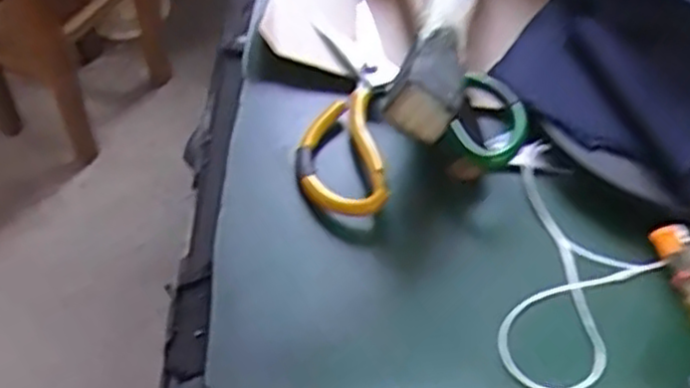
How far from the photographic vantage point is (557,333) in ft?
1.288

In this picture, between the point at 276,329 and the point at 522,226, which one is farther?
the point at 522,226

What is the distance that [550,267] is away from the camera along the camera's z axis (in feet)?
1.391

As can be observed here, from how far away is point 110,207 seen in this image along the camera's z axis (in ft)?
4.566

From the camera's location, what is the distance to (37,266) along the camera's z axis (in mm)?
1405

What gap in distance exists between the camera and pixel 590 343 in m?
0.390

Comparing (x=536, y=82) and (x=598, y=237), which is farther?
(x=536, y=82)

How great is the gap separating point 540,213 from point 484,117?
8.3 cm

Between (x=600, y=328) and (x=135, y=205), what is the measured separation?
1140mm

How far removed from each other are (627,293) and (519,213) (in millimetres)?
79

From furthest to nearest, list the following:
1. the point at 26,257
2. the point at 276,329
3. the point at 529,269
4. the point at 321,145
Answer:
the point at 26,257 > the point at 321,145 > the point at 529,269 > the point at 276,329

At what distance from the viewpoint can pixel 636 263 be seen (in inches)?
16.79

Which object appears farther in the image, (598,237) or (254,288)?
(598,237)

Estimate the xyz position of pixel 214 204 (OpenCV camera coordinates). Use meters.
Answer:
(-0.074, 0.006, 0.431)

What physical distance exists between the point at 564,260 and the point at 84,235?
1136 millimetres

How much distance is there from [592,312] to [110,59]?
4.505 ft

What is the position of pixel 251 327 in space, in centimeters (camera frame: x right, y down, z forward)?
(-4.7, 6.8, 38.1)

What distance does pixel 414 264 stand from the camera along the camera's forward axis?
1.411ft

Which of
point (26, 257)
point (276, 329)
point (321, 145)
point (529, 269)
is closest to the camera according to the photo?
point (276, 329)

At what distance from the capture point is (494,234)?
444mm

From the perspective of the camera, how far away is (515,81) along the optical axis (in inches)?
19.49

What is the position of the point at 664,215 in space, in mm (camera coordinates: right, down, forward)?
(193, 13, 443)

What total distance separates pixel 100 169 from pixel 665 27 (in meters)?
1.112
